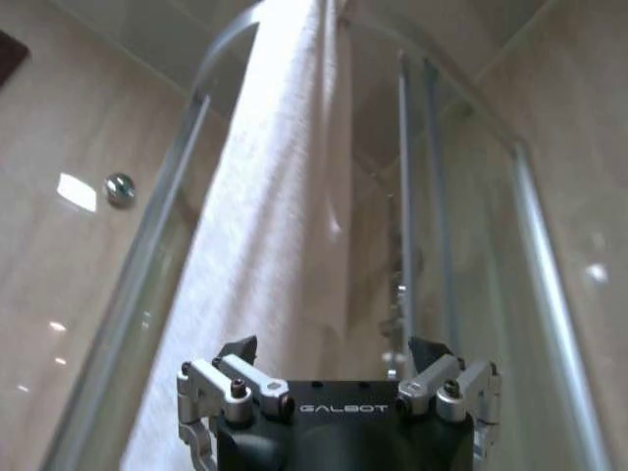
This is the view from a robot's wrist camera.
Query: At what distance from the camera does point [35, 326] appear (cm)? No need to be exact.
Result: about 85 cm
Query: So how far is point [18, 330] from point [576, 283] (cm)? No need to be exact.
Result: about 133 cm
Query: What depth does the camera see point [110, 355] at (cm)? No need to be exact.
Result: about 59 cm
